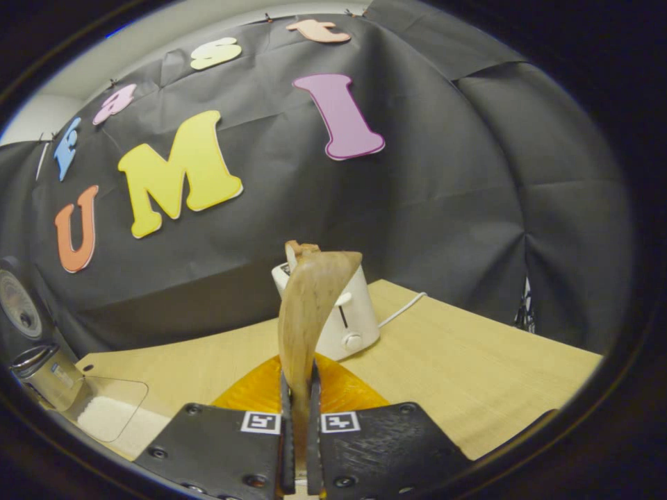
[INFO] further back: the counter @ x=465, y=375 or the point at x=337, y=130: The point at x=337, y=130.
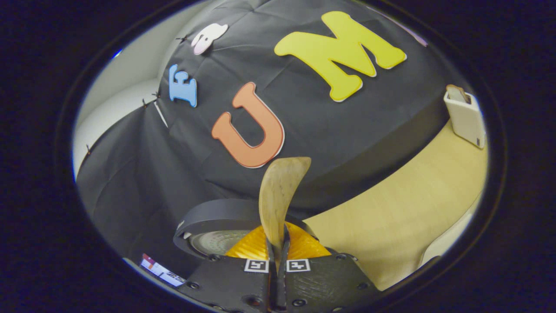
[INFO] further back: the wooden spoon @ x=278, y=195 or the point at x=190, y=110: The point at x=190, y=110.
